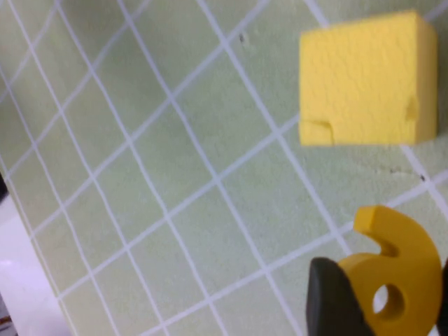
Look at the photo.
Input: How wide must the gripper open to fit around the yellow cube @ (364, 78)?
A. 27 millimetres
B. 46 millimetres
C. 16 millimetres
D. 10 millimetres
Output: B. 46 millimetres
